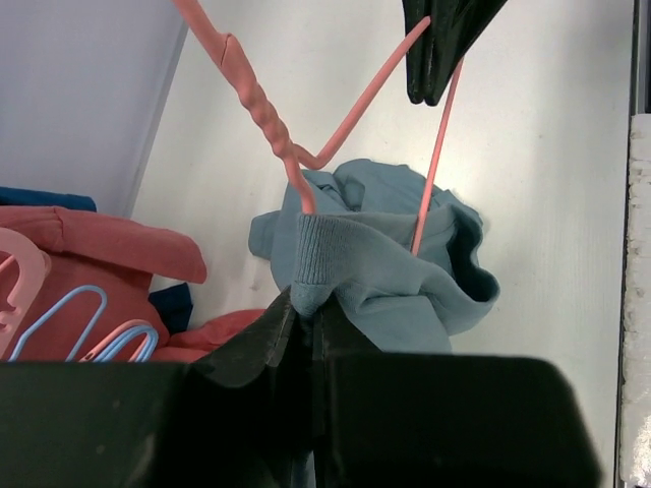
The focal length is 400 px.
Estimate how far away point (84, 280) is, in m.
0.393
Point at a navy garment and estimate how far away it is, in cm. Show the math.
Position in the image: (173, 302)
Edge pixels: (167, 288), (179, 331)
Size in the image = √((179 - 167)² + (331 - 288)²) = 45 px
True size ≈ 6.5 cm
Distance from the camera = focal length × true size / size in the image = 400 × 6.5 / 45 = 57.8 cm
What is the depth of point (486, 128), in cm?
52.0
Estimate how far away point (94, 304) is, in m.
0.412
